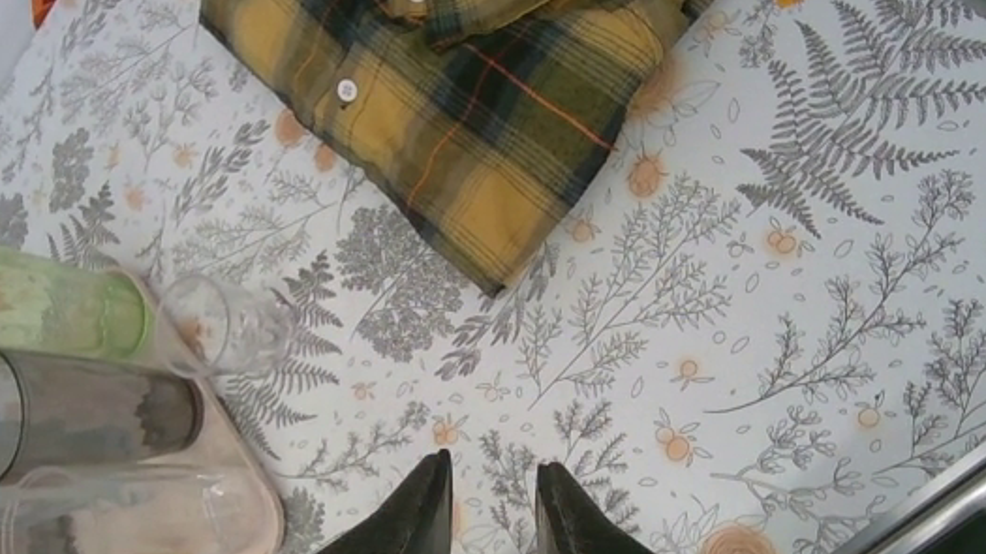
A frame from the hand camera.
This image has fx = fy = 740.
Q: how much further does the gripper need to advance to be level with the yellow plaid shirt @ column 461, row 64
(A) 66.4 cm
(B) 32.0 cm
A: B
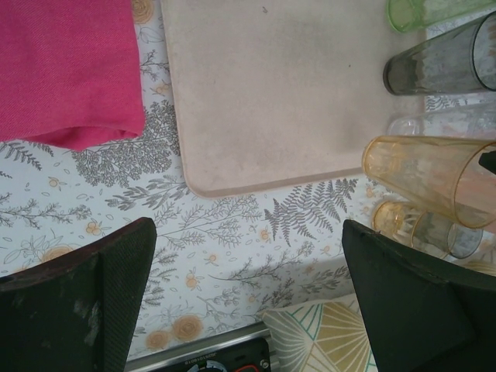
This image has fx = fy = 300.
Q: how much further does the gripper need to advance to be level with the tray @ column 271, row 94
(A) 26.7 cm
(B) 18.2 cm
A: A
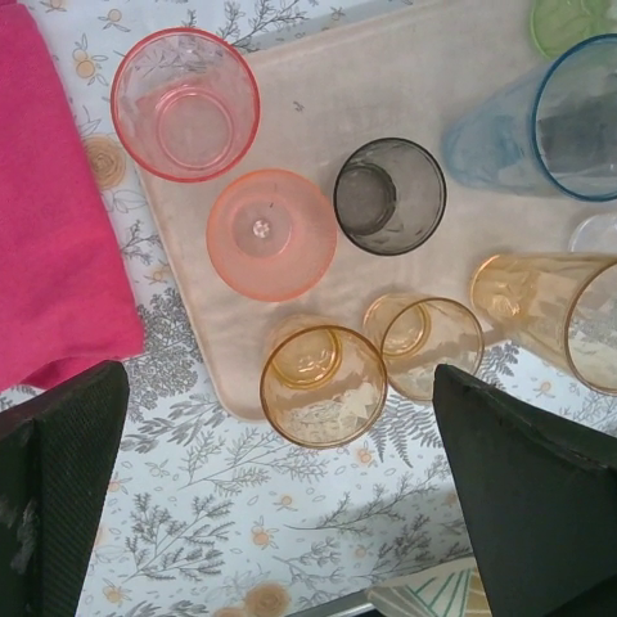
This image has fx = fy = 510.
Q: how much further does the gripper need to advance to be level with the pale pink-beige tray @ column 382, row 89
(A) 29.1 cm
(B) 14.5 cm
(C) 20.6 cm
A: A
